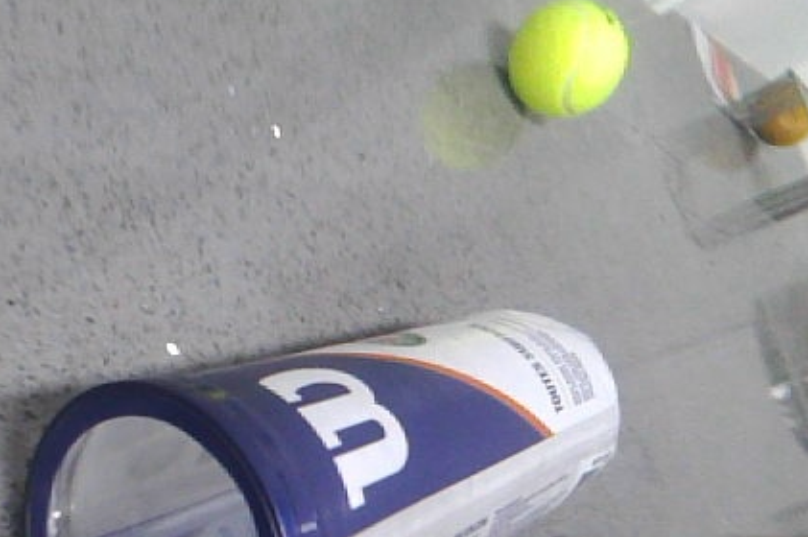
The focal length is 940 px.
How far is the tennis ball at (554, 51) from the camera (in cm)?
54.1
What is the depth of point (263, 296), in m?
0.320
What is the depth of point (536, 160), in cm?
55.4
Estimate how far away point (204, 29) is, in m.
0.347
